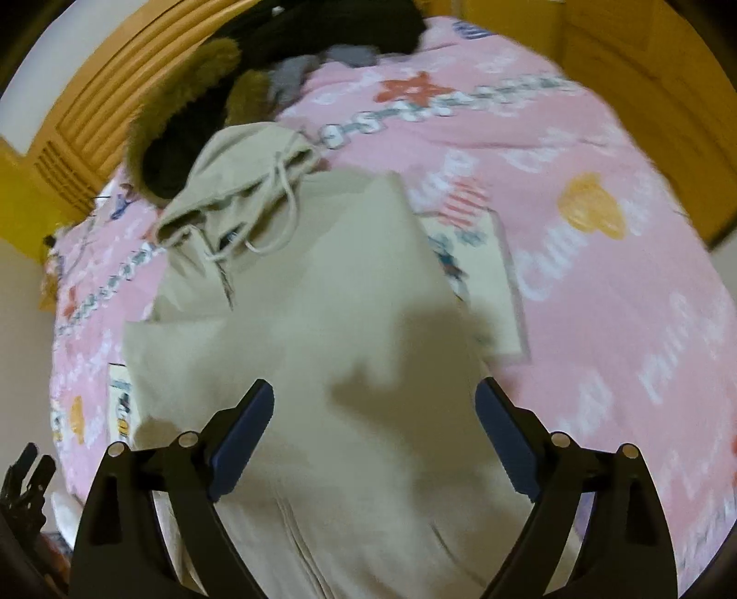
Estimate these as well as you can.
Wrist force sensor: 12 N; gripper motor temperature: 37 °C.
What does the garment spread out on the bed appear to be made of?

Soft fabric.

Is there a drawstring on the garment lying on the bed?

Yes, a light-coloured drawstring is visible at the hood of the garment.

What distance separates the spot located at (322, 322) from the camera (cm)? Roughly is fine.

I'd say 31 cm.

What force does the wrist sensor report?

12 N.

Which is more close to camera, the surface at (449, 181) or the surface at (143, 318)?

The surface at (449, 181) is in front.

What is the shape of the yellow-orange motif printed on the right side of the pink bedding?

The yellow-orange motif is shaped like a heart.

